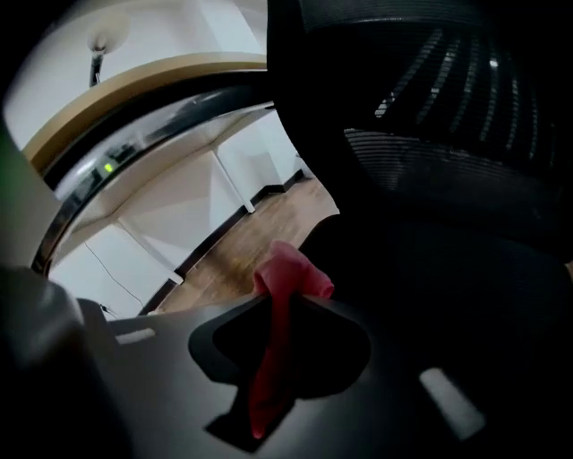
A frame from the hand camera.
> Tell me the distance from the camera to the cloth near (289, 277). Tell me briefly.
Close to 107 mm.
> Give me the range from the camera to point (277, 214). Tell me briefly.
Roughly 1157 mm.
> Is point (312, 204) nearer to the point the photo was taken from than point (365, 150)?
no
